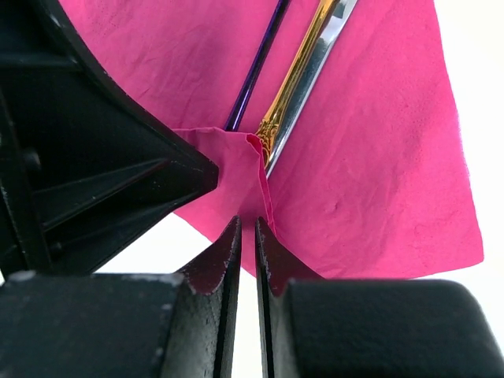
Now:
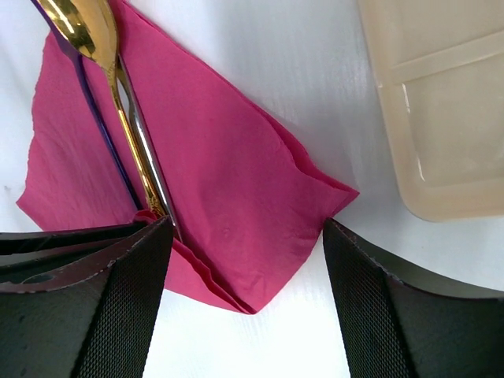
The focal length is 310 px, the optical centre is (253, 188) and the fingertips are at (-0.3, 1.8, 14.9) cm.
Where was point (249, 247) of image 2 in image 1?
[347, 234]
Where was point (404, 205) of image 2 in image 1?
out of view
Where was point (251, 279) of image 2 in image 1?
[321, 265]
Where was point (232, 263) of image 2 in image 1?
[309, 239]
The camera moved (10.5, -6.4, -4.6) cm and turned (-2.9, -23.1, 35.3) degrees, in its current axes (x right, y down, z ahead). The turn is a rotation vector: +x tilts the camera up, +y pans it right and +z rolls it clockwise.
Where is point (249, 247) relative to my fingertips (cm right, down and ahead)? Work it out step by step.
In image 1: (347, 234)
Lens distortion: small
With the camera's turn undone = (347, 234) rotated by (2.9, 23.1, -35.3) degrees = (511, 106)
Parallax in x = 511 - 249 = 262 px
Pixels from centre = 511 - 253 = 258 px
Depth = (focal length * move right - pixels from centre * move ahead) / parallax = (310 * 10.5 - 258 * (-4.6)) / 262 = (3255 - (-1186.8)) / 262 = 4441.8 / 262 = 17.0 cm
Right of the camera = (x - centre x) * depth / focal length = (249 - 253) * 17.0 / 310 = -0.2 cm
Down from the camera = (y - centre y) * depth / focal length = (247 - 188) * 17.0 / 310 = 3.2 cm
From the fingertips = (right, down, depth) - fingertips = (-0.2, 3.2, 17.0) - (-0.3, 1.8, 14.9) = (0.1, 1.4, 2.1) cm
Is that point where the fingertips would close? no
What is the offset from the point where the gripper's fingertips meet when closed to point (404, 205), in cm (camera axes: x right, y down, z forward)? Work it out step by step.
In image 1: out of view, so can't triangulate
Depth ~ 13.1 cm
Right of the camera = (x - centre x) * depth / focal length = (404 - 253) * 13.1 / 310 = 6.4 cm
Down from the camera = (y - centre y) * depth / focal length = (205 - 188) * 13.1 / 310 = 0.7 cm
From the fingertips = (right, down, depth) - fingertips = (6.4, 0.7, 13.1) - (-0.3, 1.8, 14.9) = (6.7, -1.1, -1.8) cm
Is that point where the fingertips would close? no
